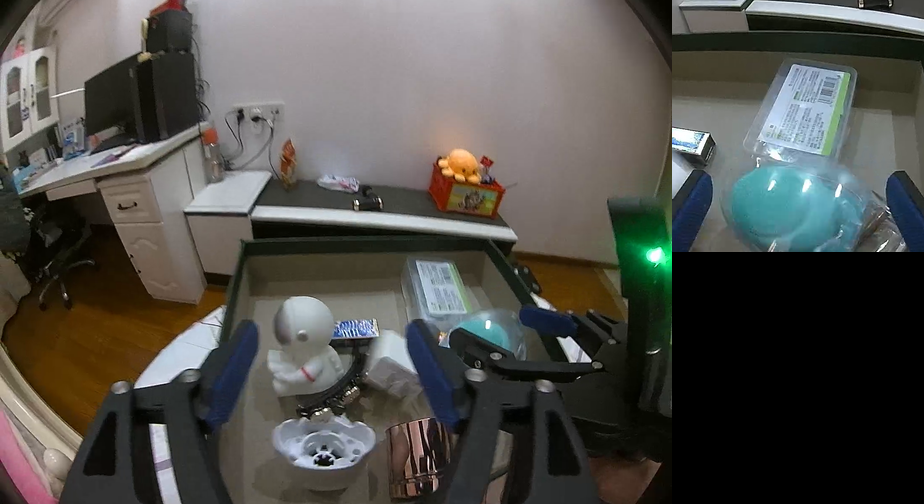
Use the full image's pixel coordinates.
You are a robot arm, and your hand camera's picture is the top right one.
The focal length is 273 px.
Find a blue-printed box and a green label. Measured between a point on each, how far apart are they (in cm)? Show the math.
Blue-printed box: at (674, 139), depth ≈ 18.8 cm
Green label: at (806, 111), depth ≈ 17.6 cm
Gap in the image plane ≈ 10.0 cm
Depth gap = 18.8 − 17.6 = 1.2 cm
Straight-line distance = √(gap in the image plane² + depth gap²) = √(10.0² + 1.2²) = 10.1 cm
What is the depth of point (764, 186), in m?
0.108
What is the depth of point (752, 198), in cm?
10.5
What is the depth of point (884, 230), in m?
0.146
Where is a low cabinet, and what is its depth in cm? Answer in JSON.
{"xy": [893, 13], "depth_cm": 86.3}
